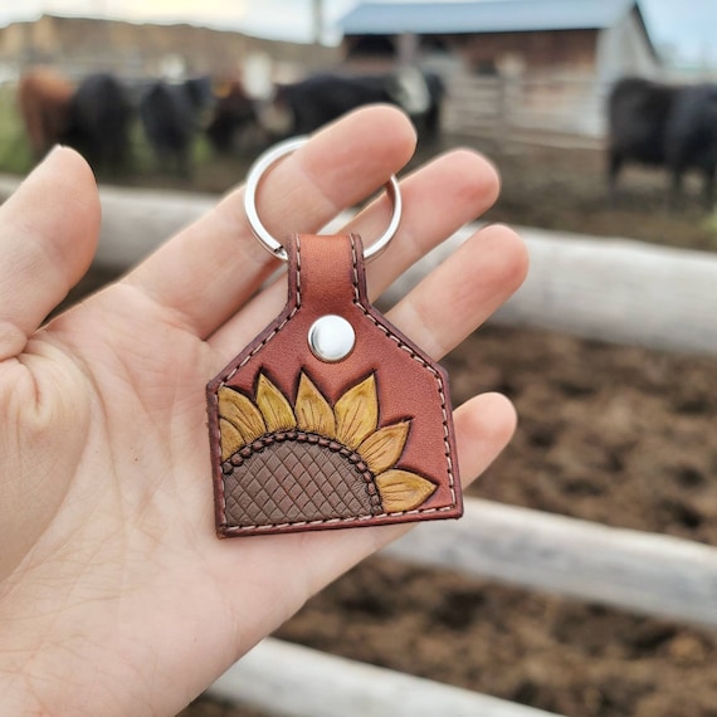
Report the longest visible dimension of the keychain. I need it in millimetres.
76 mm
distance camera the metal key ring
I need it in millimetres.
250 mm
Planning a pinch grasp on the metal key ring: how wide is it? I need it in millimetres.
32 mm
